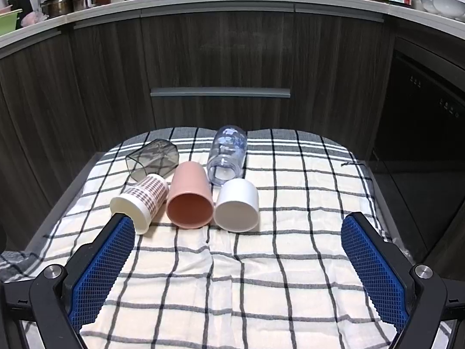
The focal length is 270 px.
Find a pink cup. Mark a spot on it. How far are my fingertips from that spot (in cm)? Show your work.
Where the fingertips would meet: pixel (239, 213), depth ≈ 12.9 cm
Pink cup: pixel (189, 203), depth ≈ 41.8 cm
Forward = object depth - fingertip depth = 41.8 - 12.9 = 28.9 cm
Right of the fingertips ≈ -7.9 cm
Down from the fingertips ≈ 6.6 cm
Distance = √(forward² + right² + down²) = √(28.9² + (-7.9)² + 6.6²) = 30.7 cm
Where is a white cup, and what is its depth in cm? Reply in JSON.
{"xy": [237, 209], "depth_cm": 38.1}
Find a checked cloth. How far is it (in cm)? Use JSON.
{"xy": [210, 315], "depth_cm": 28.0}
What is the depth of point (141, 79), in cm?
108.1
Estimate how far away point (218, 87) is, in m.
1.078
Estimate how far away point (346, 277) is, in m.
0.317
